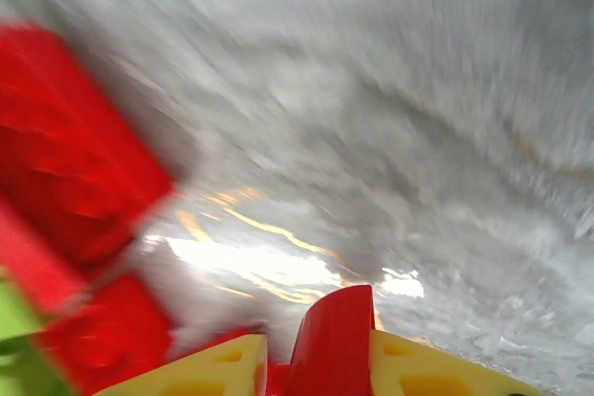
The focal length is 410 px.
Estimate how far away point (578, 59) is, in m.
0.104
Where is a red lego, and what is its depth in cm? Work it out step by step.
Location: (73, 170)
Endpoints: (2, 189), (102, 92)
Apparent size = sqrt((102 - 2)^2 + (189 - 92)^2) = 139 px
Real size ≈ 3.9 cm
Depth = focal length * real size / apparent size = 410 * 3.9 / 139 = 11.5 cm
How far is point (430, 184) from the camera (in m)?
0.122
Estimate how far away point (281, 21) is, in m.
0.114
